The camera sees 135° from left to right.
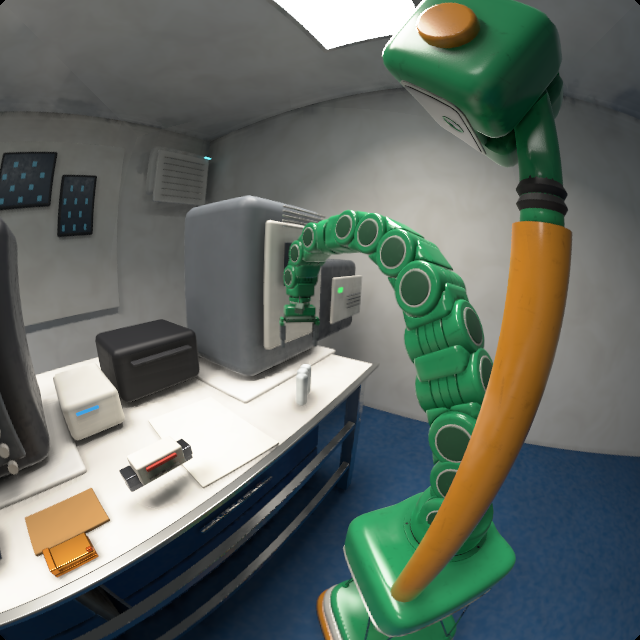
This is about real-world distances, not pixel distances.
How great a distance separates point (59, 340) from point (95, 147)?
201.1 centimetres

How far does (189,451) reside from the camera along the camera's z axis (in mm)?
520

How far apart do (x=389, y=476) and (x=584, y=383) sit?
175.7 centimetres

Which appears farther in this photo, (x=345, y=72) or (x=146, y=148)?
(x=146, y=148)

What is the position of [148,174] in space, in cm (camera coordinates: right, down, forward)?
(-189.6, -160.9, 227.1)

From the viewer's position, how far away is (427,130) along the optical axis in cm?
171.1

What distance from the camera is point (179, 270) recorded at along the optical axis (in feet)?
10.18

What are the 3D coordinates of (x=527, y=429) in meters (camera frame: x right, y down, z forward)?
(0.170, 0.090, 0.163)

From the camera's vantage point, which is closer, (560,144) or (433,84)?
(433,84)

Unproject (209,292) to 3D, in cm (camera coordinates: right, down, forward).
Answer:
(-45.5, -11.3, 104.8)

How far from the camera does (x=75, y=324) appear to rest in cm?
200.8

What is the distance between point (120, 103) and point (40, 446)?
9.814 ft

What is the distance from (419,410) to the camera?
7.268 ft

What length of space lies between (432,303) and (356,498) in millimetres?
1501

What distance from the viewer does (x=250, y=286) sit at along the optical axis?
95.9 cm

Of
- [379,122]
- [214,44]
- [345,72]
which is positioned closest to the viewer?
[214,44]

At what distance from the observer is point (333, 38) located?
1.11m

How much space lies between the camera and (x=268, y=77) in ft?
5.40

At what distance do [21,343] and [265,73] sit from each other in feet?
8.11

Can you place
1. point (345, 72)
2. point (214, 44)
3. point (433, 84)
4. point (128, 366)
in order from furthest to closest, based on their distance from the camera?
point (345, 72), point (214, 44), point (128, 366), point (433, 84)

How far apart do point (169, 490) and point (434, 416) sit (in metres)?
0.59

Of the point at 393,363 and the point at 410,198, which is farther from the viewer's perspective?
the point at 393,363

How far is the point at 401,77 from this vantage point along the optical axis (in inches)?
5.95
